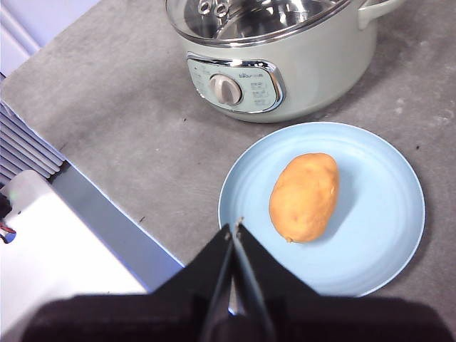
Please check if the orange-brown potato's width goes beyond 2.9 centimetres.
Yes
Which is the more distant of the white block and the orange-brown potato?
white block
If you measured the orange-brown potato with a tape, what would you get along its longest side, in cm? Digits only.
9.3
How far is it from the orange-brown potato at (305, 197) over to the light-blue plate at (385, 235), in cm? Digits only.
9.0
